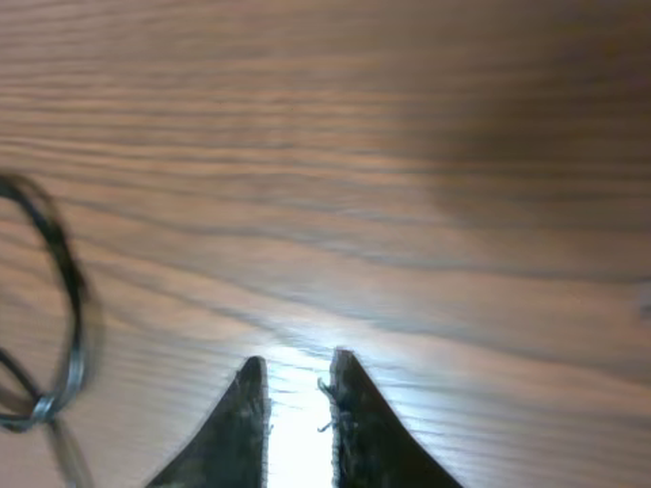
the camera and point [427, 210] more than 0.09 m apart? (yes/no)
Yes.
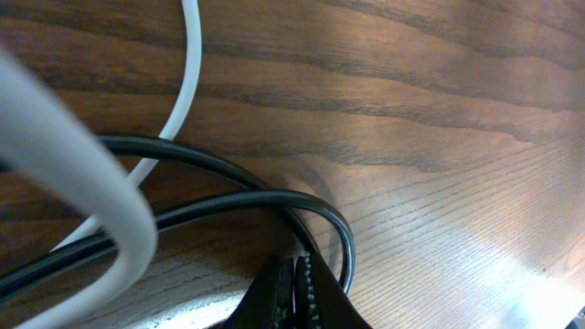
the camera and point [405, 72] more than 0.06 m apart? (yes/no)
Yes.
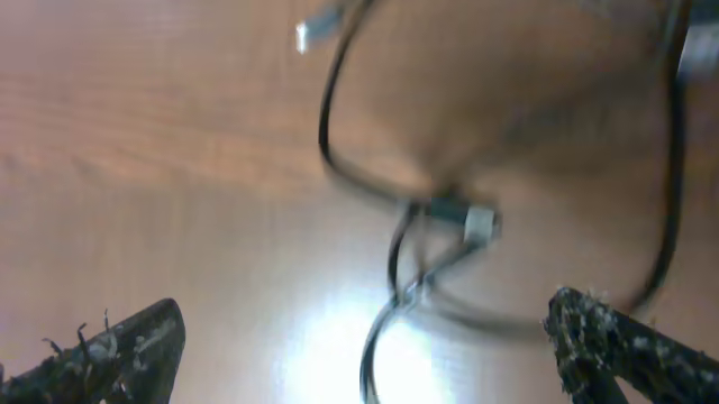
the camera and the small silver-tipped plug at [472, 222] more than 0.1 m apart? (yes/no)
Yes.
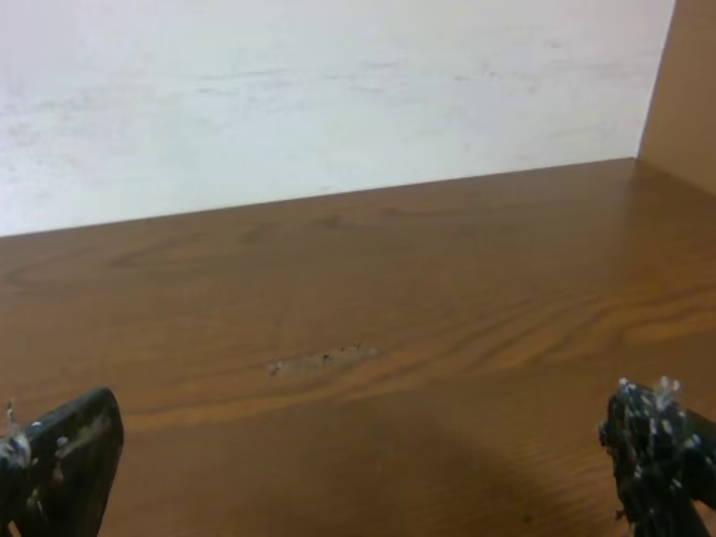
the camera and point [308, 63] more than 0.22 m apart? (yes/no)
Yes.
